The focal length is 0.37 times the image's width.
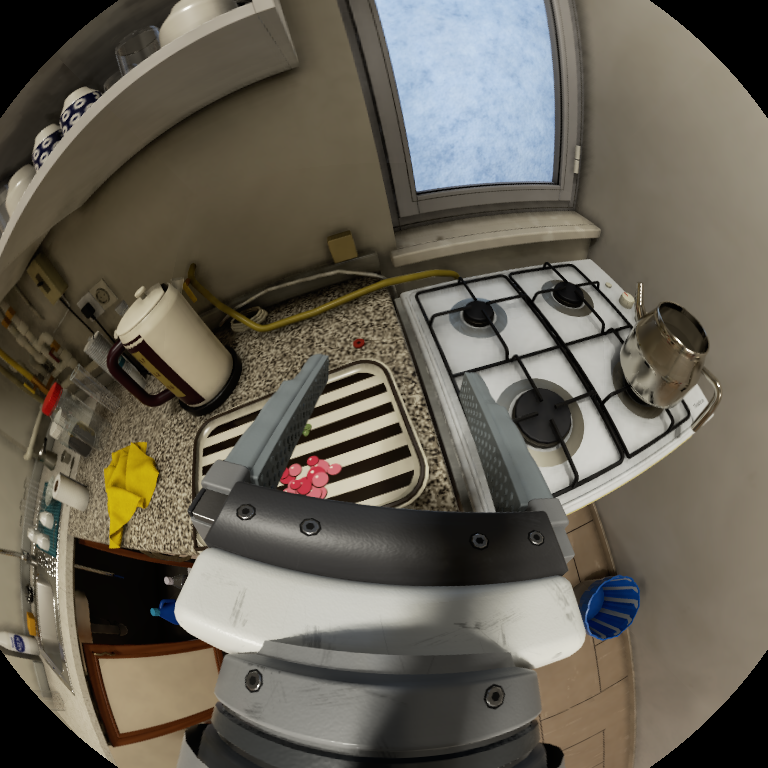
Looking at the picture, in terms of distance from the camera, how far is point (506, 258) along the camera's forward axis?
67.2 centimetres

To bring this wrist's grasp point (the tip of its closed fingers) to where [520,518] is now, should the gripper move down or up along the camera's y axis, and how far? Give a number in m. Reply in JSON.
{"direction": "down", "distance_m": 0.038}

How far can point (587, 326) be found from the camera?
0.45m

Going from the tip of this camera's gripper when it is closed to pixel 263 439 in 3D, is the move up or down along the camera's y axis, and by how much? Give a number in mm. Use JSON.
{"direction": "down", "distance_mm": 24}

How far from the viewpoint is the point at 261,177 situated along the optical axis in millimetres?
410

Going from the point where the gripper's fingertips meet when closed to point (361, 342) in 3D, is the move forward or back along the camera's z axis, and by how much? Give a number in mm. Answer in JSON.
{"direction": "forward", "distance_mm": 336}

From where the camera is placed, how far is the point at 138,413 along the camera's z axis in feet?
1.79

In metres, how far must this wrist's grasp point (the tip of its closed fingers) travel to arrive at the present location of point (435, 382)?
0.29

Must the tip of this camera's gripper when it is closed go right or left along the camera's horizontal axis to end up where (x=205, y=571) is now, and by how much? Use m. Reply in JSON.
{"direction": "left", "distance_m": 0.041}

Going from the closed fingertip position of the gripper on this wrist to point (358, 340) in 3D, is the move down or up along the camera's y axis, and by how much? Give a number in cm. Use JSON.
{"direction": "up", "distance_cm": 7.5}

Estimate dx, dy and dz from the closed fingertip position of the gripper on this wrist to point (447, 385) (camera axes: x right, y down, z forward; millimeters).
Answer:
(94, 7, 271)

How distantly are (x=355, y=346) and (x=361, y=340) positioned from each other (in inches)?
0.65

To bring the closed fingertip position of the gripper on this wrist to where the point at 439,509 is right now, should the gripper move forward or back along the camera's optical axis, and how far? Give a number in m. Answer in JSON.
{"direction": "forward", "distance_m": 0.156}

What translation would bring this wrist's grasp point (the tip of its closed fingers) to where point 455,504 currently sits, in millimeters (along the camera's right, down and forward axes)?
(83, 157, 158)

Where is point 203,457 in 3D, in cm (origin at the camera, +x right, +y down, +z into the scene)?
(-32.8, 13.4, 42.7)

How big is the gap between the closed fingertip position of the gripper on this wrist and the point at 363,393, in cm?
27.5

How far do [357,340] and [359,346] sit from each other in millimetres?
16

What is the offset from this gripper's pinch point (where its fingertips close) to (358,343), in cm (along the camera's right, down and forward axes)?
(-5.3, -6.8, 33.6)

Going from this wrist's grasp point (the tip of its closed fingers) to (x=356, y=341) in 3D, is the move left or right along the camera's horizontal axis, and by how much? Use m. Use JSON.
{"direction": "left", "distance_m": 0.057}

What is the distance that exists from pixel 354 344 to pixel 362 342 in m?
0.01
